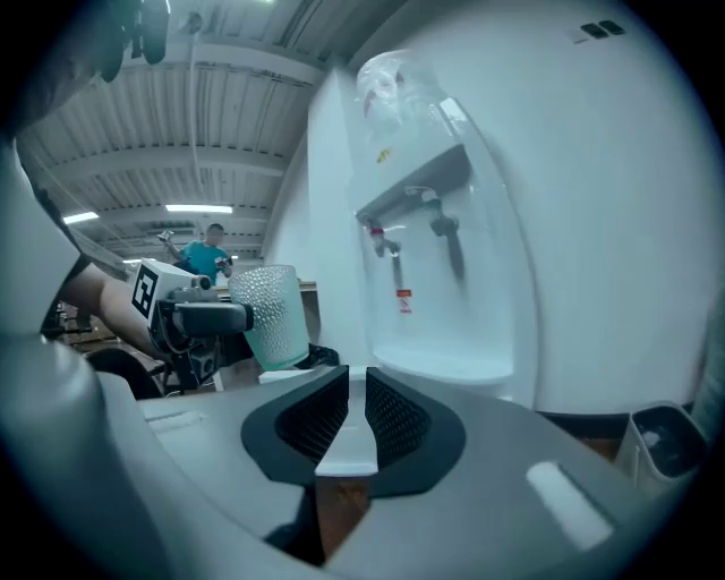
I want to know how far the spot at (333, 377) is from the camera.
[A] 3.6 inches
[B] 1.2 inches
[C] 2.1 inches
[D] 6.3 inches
[A]

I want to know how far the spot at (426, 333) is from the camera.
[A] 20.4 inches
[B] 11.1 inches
[B]

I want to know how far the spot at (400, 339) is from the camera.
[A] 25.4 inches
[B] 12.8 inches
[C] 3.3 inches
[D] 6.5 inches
[B]

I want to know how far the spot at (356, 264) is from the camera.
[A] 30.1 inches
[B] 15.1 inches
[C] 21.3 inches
[B]

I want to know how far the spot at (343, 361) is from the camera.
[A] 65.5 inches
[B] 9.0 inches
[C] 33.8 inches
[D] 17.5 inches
[C]

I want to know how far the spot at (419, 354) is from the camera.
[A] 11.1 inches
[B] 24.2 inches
[A]

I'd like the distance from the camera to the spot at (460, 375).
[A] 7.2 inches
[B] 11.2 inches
[A]

